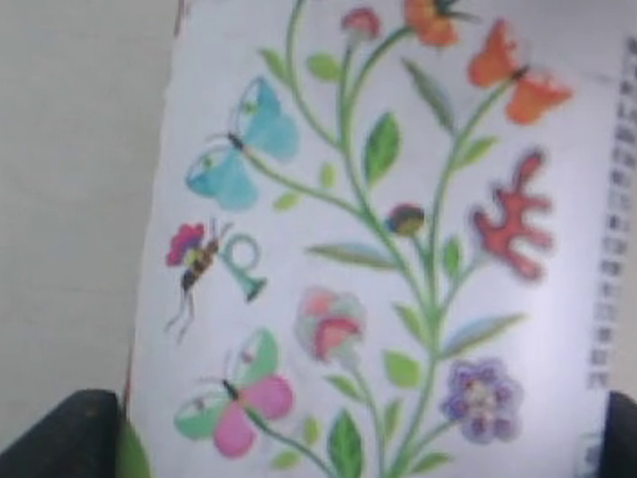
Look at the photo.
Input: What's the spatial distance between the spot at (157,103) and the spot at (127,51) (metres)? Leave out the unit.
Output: 0.012
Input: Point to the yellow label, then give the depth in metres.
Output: Yellow label not found
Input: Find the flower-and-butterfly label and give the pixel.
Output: (392,266)
